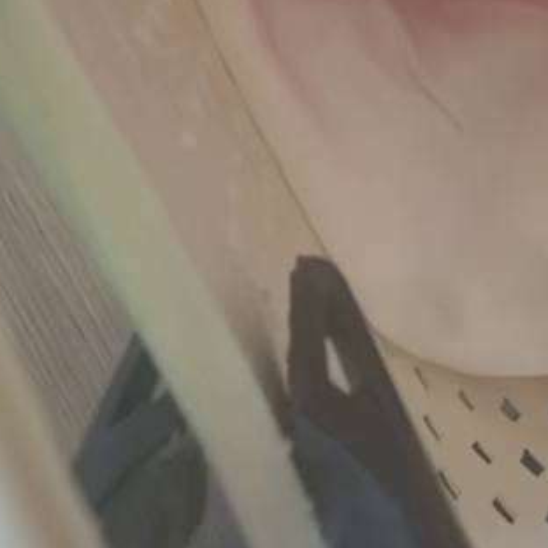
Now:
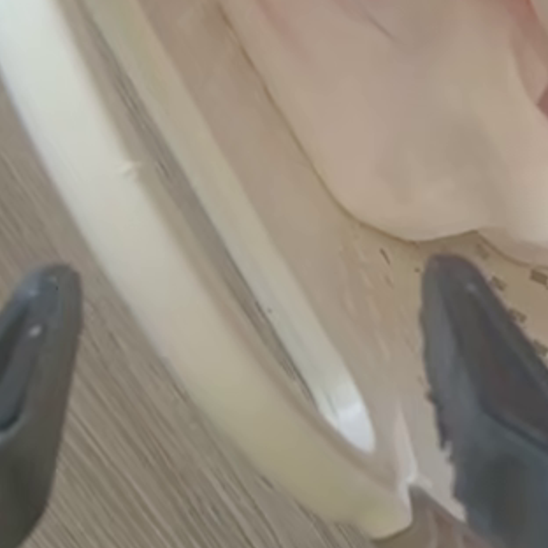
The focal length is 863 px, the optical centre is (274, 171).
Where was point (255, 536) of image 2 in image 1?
[61, 220]
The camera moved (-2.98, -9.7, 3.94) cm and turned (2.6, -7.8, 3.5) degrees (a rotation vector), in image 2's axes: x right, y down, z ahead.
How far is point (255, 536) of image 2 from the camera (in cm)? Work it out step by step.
In image 1: (61, 220)
Lens distortion: small
With the camera's turn undone = (61, 220) rotated by (-2.6, 7.8, -3.5) degrees = (186, 267)
Parallax in y = 267 - 536 = -269 px
Pixels from centre = 267 - 171 = 96 px
Depth = (focal length * move down - pixels from centre * move ahead) / parallax = (863 * (-9.7) - 96 * 3.94) / (-269) = (-8371.1 - 378.24) / (-269) = -8749.34 / (-269) = 32.5 cm
